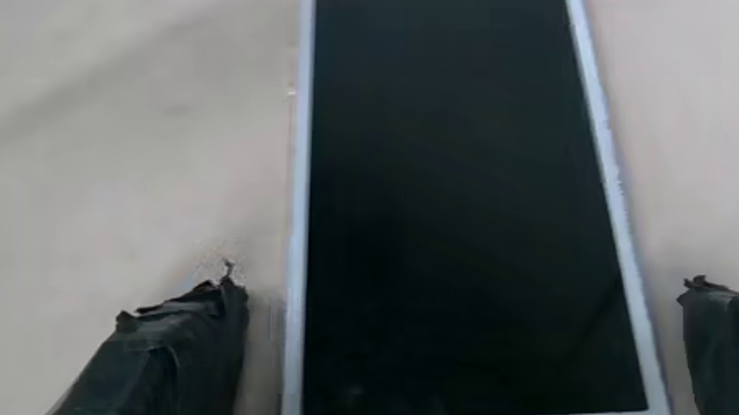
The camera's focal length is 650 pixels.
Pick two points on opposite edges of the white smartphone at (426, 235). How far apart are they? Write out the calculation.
True size: about 5.4 cm
Edge pixels: (293, 241), (628, 228)
Size in pixels = sqrt((628 - 293)^2 + (241 - 228)^2) = 335 px
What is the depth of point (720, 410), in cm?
8.6
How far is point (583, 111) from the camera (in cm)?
11.6
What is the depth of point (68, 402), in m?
0.063
